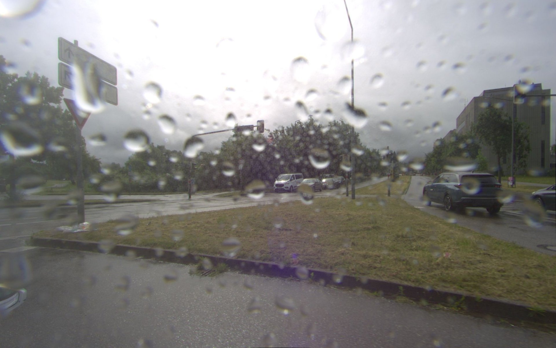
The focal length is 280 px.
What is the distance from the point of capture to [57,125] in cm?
2286

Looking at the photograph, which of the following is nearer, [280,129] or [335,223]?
[335,223]

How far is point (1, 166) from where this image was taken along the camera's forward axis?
7783 centimetres

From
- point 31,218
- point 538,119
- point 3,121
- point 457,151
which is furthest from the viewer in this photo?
point 538,119

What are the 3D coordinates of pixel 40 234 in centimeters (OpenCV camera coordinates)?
(-606, 135, 724)

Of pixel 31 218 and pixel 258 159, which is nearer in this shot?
pixel 31 218

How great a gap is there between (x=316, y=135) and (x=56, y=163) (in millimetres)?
42683

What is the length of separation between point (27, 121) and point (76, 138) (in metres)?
4.08

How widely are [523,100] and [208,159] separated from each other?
29505 mm

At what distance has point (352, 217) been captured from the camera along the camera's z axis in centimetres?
915

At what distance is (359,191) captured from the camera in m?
26.0

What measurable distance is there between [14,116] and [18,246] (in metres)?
17.8

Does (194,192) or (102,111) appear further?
(194,192)

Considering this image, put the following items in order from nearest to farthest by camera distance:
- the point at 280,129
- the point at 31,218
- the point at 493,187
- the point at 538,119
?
the point at 493,187 < the point at 31,218 < the point at 280,129 < the point at 538,119

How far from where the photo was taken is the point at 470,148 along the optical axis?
6194 centimetres

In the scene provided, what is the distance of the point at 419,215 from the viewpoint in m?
9.43

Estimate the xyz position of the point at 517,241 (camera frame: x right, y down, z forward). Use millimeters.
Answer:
(5691, 1420, 6771)

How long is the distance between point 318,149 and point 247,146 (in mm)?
14645

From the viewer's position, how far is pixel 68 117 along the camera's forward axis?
23.7 meters

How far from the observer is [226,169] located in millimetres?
39103

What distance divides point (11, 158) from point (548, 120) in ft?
368

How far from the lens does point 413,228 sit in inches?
282

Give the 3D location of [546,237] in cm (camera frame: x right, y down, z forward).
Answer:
(672, 141, 713)
